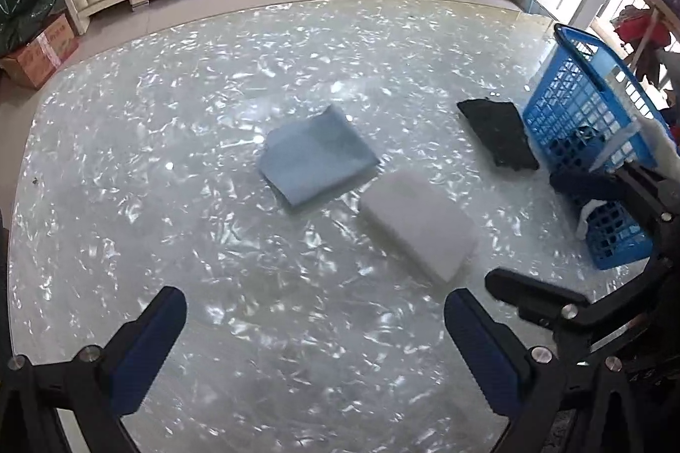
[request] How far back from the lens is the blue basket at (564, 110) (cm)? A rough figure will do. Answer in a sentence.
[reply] Looking through the camera, the blue basket at (564, 110) is about 23 centimeters away.
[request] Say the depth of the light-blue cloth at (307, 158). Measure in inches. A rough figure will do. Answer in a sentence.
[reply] From the lens, the light-blue cloth at (307, 158) is about 10 inches away.
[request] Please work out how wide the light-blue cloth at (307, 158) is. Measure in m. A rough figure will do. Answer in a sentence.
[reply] To fit around the light-blue cloth at (307, 158), the fingers should spread 0.09 meters.
